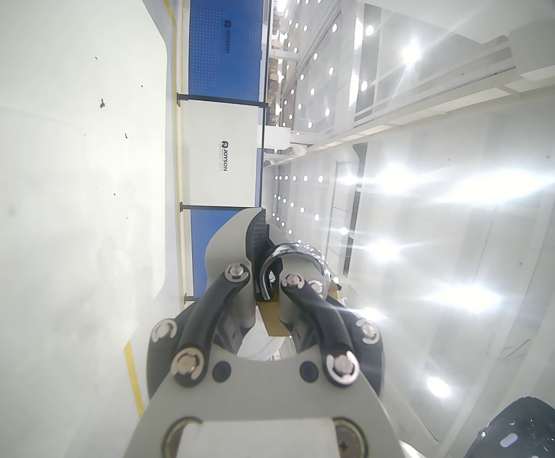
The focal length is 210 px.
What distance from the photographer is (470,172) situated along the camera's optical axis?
3060 millimetres

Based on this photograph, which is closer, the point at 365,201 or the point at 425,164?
the point at 425,164

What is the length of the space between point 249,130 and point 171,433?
3092 mm

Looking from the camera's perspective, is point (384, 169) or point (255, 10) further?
point (384, 169)

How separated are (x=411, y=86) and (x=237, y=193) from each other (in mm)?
3500

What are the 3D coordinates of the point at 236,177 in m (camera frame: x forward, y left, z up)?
(2.948, 0.468, 0.730)

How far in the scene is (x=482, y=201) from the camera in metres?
3.05

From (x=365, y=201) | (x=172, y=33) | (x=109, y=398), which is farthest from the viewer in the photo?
(x=365, y=201)

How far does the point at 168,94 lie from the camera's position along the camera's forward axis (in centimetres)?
232.2

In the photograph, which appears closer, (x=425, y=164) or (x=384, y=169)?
(x=425, y=164)

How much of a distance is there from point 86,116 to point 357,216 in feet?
17.03

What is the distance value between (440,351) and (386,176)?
349.5 cm

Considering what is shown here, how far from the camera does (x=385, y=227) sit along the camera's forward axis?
427.7 cm

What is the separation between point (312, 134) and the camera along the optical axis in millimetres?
5787

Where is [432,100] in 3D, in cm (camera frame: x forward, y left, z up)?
(308.4, -256.9, 202.2)

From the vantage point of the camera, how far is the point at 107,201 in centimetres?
28.7

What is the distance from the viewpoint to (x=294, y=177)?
711.2 cm

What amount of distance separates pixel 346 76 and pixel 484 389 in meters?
6.61

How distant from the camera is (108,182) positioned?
0.942ft

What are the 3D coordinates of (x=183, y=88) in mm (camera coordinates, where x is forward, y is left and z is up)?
(2530, 1087, 1764)

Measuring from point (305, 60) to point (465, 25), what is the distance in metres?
4.47

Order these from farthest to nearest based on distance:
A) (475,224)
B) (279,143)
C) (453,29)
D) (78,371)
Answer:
1. (279,143)
2. (475,224)
3. (453,29)
4. (78,371)

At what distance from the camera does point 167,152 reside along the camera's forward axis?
2.52 metres
